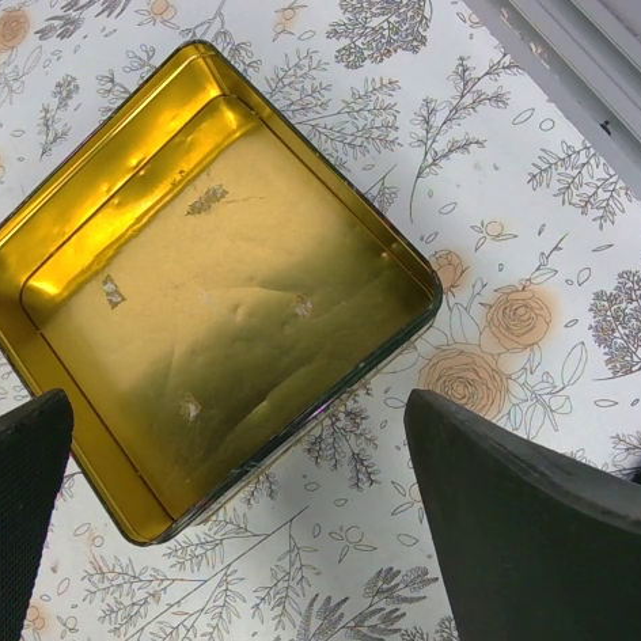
- Test item: indicate whether the gold-lined tin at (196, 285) is located left or right of the gripper. Answer in JSON.
- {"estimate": "left"}
- In the direction the gripper is pointing, how far off is the gold-lined tin, in mm? A rough figure will do. Answer in JSON.
- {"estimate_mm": 135}
